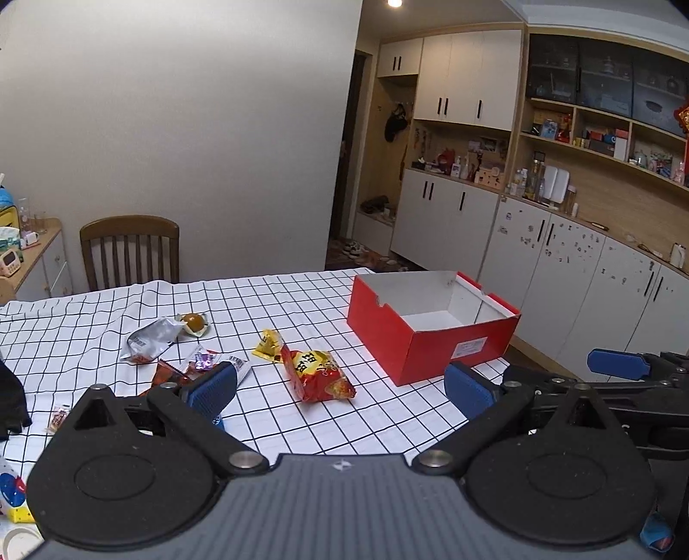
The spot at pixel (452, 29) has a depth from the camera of 1.92 meters.
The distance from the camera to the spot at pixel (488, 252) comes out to 2.13 meters.
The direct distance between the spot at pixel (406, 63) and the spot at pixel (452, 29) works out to 0.59 meters.
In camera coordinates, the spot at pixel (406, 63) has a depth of 2.41 meters.
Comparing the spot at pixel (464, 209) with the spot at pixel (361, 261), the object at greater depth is the spot at pixel (361, 261).
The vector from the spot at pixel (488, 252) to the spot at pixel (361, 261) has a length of 1.27 meters.
